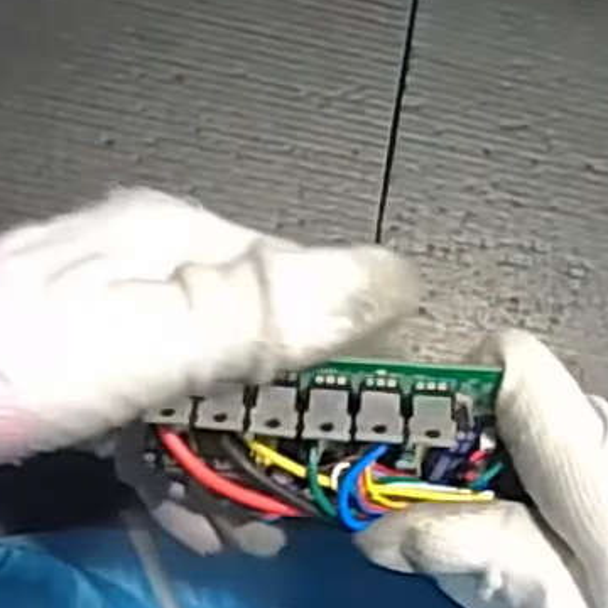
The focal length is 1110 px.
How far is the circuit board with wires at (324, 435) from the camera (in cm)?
25.2
